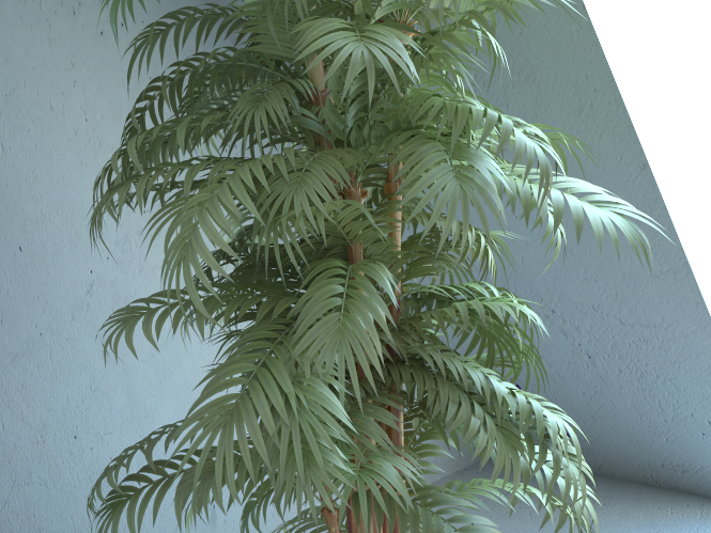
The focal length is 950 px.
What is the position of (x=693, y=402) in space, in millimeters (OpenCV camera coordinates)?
(1019, 411, 2950)

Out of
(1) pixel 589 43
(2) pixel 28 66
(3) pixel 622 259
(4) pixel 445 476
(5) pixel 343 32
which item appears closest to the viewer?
(5) pixel 343 32

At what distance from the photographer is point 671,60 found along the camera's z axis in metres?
2.42

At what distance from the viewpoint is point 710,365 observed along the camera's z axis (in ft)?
9.14

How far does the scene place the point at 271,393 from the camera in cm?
131

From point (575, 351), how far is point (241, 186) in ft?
6.57

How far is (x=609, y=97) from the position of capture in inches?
89.0

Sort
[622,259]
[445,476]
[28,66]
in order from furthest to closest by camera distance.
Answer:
1. [445,476]
2. [622,259]
3. [28,66]

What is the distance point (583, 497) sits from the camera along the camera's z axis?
156 cm

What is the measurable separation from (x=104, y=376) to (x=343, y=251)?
1160mm

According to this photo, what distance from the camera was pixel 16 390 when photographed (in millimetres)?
2326

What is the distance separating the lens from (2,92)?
228 centimetres

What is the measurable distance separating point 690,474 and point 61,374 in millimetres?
2092

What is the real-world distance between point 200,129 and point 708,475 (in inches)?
92.4

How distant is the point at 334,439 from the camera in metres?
1.46

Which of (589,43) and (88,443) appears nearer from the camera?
(589,43)

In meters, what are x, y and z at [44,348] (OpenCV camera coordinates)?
(-0.80, 0.21, 2.38)

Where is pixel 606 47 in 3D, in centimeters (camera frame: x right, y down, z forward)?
(56, -49, 218)

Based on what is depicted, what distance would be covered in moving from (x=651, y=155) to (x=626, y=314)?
612mm

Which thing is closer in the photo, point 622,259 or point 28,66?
point 28,66

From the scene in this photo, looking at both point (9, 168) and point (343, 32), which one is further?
point (9, 168)

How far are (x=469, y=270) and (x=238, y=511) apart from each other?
1311 mm

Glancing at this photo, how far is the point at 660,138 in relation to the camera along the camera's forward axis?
2.39 metres
